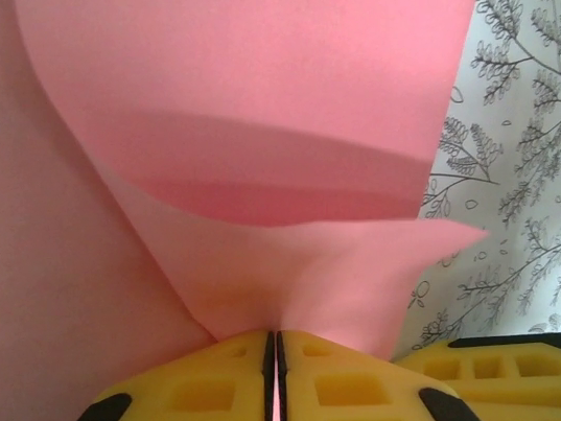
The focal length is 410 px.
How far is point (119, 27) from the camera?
2.31 inches

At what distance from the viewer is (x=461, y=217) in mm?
128

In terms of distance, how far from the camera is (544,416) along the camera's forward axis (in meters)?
0.093

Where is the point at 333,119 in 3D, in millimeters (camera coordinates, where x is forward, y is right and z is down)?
(84, 11, -19)

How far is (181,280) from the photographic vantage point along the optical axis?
0.076 meters

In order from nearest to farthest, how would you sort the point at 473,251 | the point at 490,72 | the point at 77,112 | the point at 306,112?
the point at 77,112, the point at 306,112, the point at 490,72, the point at 473,251

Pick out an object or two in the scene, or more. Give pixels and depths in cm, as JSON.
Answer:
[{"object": "paper plane", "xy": [243, 104], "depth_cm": 7.2}, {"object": "tabletop", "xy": [535, 158], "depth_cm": 14.4}]

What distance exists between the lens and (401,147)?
0.319ft

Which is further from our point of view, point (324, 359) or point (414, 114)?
point (414, 114)

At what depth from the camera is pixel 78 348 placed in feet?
0.233

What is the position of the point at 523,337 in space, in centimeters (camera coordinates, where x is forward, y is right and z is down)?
(12.1, 7.1, 3.7)

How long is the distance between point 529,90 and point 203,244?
4.58 inches

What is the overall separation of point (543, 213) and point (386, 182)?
0.099 m

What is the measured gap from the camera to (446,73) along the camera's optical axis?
10.0cm

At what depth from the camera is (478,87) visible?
0.114 m

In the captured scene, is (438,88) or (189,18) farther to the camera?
(438,88)

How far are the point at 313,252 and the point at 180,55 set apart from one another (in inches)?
1.92

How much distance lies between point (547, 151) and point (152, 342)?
14.7cm
